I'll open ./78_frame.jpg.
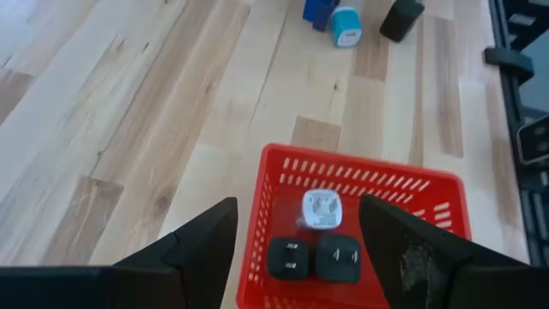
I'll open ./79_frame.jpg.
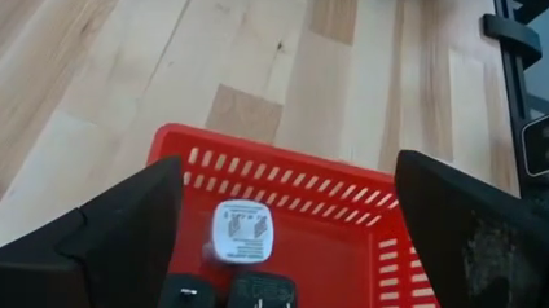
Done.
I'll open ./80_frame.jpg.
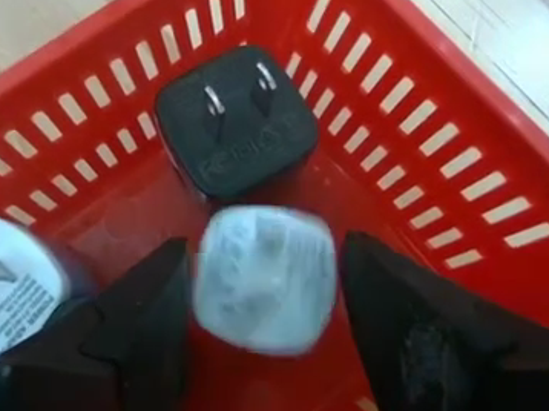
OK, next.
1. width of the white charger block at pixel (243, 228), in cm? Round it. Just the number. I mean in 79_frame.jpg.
3
